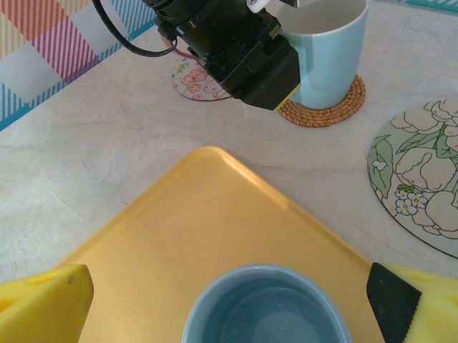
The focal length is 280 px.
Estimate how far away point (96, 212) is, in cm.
34.3
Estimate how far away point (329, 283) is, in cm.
22.9
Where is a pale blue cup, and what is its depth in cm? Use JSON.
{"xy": [329, 50], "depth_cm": 25.3}
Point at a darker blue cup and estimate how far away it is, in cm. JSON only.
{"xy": [265, 307], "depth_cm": 22.7}
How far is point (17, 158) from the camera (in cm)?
45.2
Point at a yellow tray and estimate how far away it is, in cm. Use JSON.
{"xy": [200, 214], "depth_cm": 29.9}
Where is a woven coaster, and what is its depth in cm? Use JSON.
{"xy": [343, 107], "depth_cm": 32.5}
